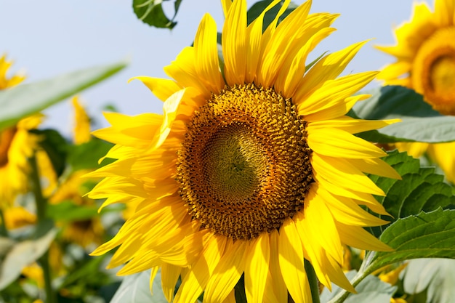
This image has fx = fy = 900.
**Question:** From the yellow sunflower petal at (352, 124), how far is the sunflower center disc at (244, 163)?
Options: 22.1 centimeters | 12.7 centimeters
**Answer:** 12.7 centimeters

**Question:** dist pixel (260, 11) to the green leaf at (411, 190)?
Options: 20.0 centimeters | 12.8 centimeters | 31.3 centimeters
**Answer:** 20.0 centimeters

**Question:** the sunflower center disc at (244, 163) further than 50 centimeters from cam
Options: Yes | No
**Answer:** Yes

